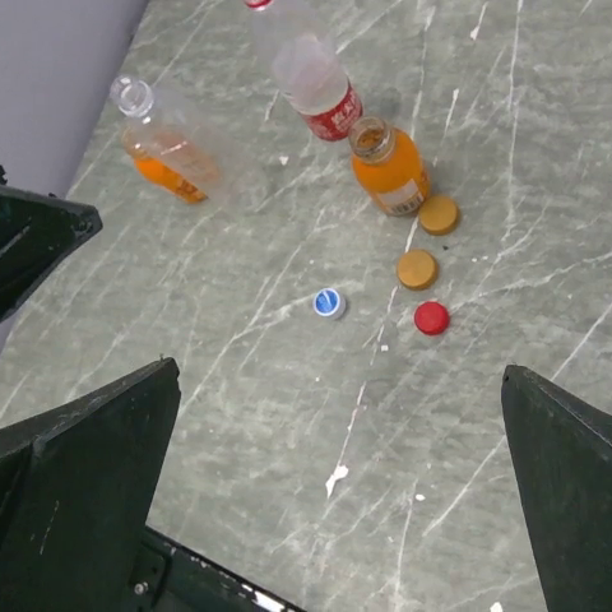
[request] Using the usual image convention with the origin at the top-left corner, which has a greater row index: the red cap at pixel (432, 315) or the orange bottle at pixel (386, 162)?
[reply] the red cap
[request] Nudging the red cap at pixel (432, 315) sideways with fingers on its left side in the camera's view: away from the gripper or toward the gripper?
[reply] away from the gripper
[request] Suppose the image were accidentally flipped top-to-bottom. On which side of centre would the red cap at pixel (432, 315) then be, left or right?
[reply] right
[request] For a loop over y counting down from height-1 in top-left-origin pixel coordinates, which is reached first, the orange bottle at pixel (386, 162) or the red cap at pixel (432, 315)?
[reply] the red cap
